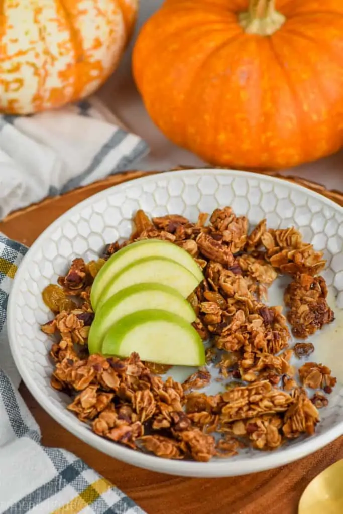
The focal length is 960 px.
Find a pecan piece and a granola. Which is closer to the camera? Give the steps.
Pecan piece: at (163, 446), depth: about 45.1 cm
Granola: at (230, 350), depth: about 49.9 cm
Comparison: 45.1 < 49.9
Closer: pecan piece
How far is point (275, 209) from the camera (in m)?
0.571
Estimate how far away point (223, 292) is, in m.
0.522
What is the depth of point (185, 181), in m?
0.577
